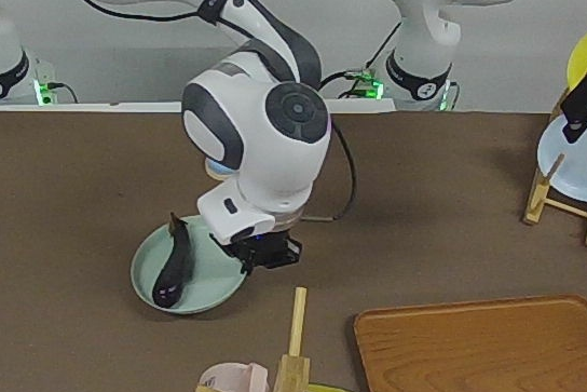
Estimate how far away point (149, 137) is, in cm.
120.9
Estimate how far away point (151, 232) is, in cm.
108.2
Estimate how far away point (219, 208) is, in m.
0.778
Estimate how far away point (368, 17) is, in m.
1.819
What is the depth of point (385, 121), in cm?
124.3
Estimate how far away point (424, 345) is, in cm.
96.5
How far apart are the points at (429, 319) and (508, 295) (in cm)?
13.7
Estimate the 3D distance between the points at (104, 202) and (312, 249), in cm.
35.5
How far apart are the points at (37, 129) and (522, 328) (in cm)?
87.9
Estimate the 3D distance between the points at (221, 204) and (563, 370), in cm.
56.9
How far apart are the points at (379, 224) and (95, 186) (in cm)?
48.4
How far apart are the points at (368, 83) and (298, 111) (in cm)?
82.9
